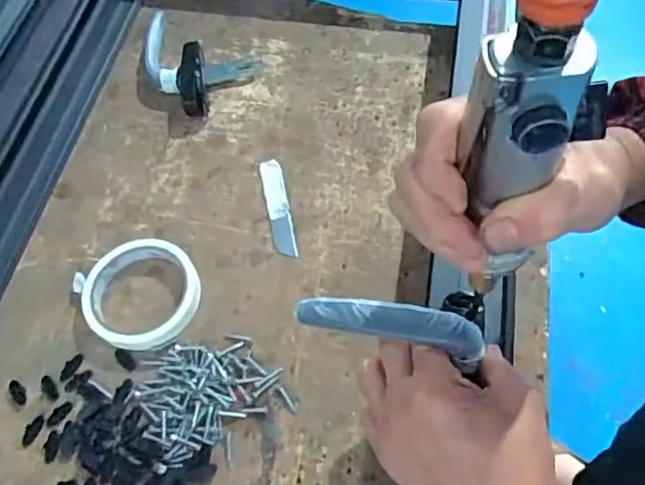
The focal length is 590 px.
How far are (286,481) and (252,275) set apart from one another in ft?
0.557

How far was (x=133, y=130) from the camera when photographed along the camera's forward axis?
23.27 inches

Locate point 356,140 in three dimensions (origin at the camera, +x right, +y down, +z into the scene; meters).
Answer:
(0.033, -0.099, 0.572)

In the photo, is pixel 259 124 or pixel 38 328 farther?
pixel 259 124

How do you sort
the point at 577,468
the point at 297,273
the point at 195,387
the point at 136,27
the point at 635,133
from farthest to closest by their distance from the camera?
the point at 577,468 > the point at 136,27 > the point at 297,273 > the point at 195,387 > the point at 635,133

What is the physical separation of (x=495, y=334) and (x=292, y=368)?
0.522ft

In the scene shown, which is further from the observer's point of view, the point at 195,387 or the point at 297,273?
the point at 297,273

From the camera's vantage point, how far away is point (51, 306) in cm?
50.3

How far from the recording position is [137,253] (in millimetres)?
507

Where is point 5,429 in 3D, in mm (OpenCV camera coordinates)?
(-244, 144, 453)

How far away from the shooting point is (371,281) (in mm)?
502

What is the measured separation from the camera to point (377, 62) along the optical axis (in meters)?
0.620

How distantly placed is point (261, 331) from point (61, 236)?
0.690ft

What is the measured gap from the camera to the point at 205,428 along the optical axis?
17.43 inches

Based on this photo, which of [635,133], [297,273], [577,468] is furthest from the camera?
[577,468]

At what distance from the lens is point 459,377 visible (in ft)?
1.092

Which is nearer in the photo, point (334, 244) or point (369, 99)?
point (334, 244)

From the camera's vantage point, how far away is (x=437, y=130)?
258 millimetres

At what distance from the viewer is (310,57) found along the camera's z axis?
62.7cm

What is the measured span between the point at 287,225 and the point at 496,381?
9.70 inches

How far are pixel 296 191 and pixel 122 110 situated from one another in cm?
21.0

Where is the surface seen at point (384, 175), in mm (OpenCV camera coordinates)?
(57, -62, 546)

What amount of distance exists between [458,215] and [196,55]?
0.437 meters
